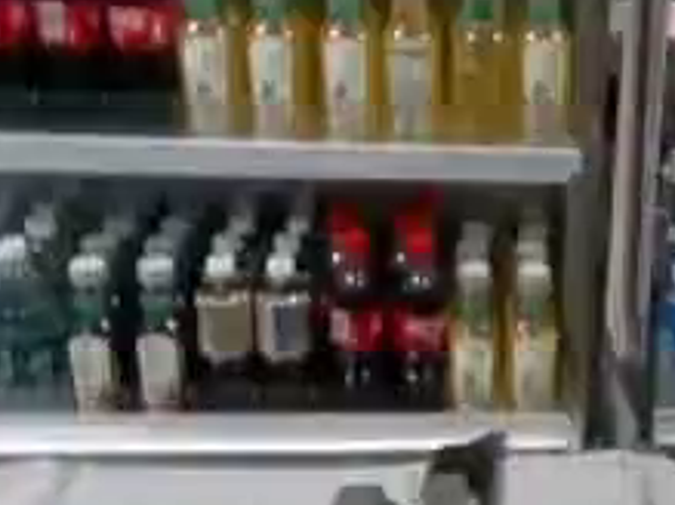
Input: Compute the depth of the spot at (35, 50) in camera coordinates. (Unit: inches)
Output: 46.6 inches
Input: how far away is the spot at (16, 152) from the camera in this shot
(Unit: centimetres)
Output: 117.8 centimetres
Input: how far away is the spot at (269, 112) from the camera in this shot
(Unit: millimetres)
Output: 1166 millimetres
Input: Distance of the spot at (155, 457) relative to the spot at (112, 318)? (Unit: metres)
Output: 0.168 metres
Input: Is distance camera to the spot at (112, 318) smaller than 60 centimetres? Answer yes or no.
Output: no
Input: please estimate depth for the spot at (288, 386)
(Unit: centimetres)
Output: 126.5 centimetres
